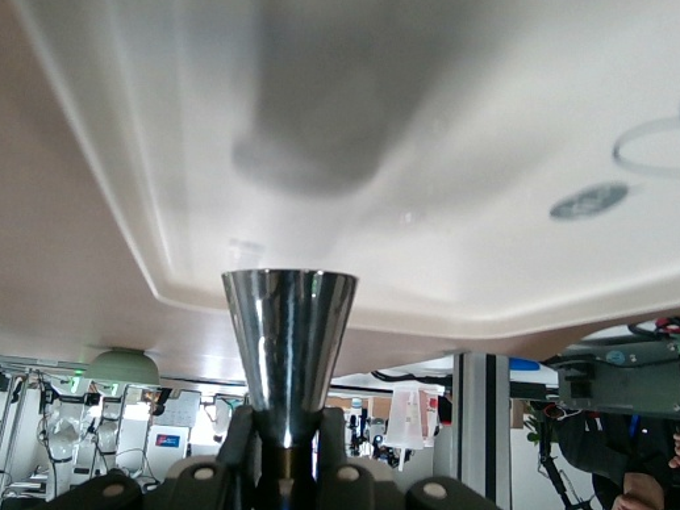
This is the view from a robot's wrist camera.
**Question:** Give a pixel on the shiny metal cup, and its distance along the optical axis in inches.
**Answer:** column 287, row 350, 5.2 inches

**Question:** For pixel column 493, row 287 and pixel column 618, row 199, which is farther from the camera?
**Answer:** Pixel column 493, row 287.

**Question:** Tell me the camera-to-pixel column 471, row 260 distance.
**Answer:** About 8.9 inches.

